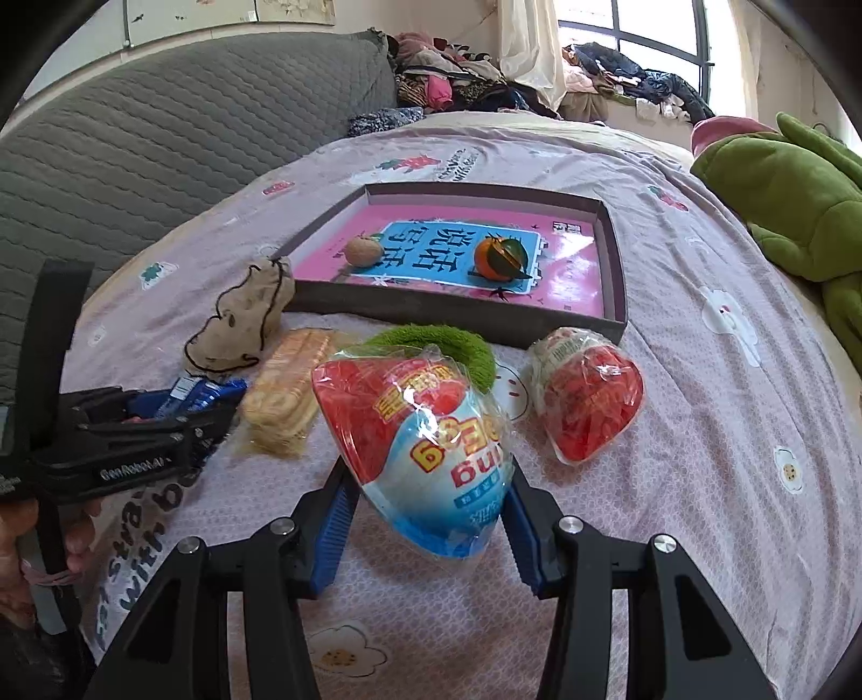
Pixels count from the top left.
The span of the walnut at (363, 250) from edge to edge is 1.4 inches.
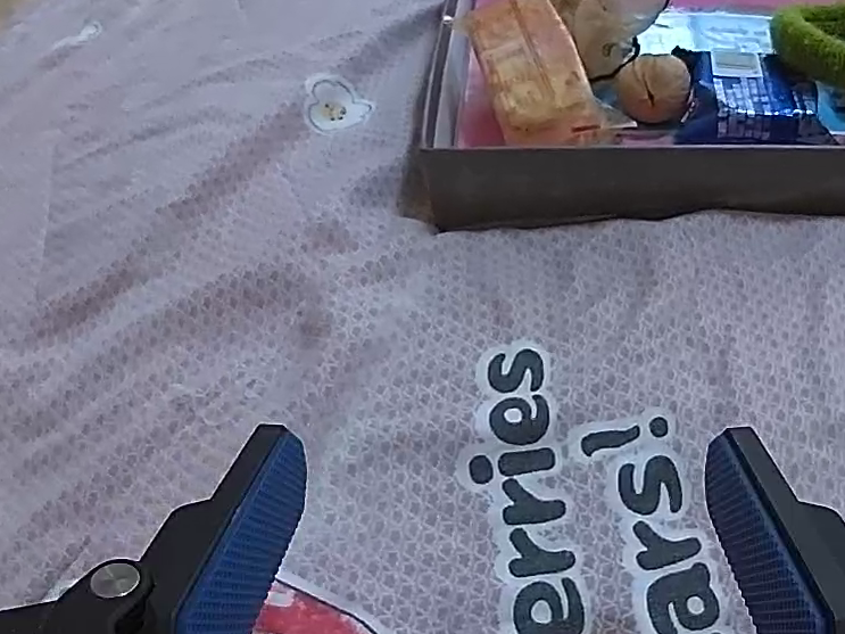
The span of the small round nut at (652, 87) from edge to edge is 1.3 inches.
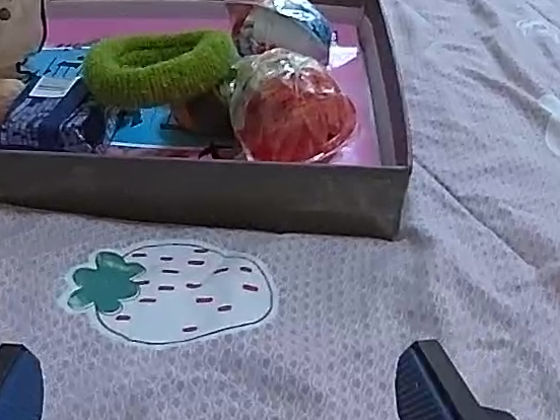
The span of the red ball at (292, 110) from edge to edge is 2.0 inches.
